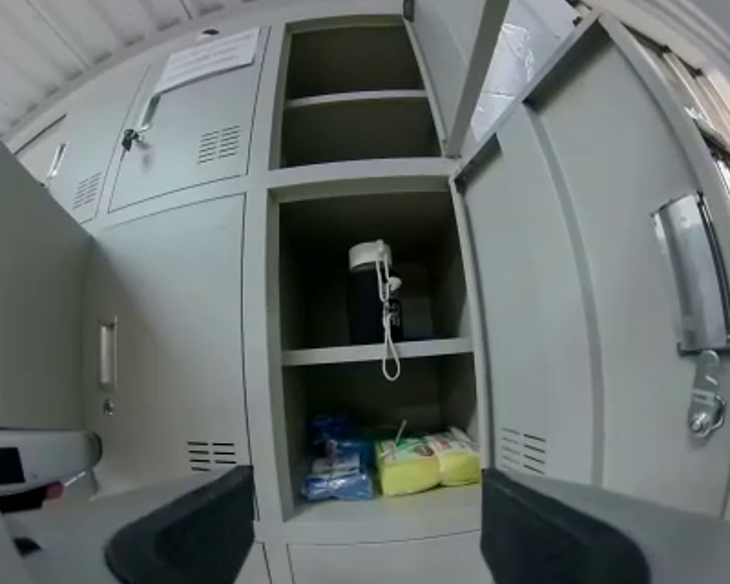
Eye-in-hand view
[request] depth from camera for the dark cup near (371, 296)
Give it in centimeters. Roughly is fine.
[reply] 39
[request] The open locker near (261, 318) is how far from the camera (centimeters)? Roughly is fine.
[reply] 30
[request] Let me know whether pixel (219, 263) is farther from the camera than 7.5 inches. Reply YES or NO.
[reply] YES
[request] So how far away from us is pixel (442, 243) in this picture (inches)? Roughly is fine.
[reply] 22
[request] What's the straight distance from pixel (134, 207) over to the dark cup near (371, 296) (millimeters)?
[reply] 392
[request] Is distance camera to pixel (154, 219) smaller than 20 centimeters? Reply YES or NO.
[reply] NO
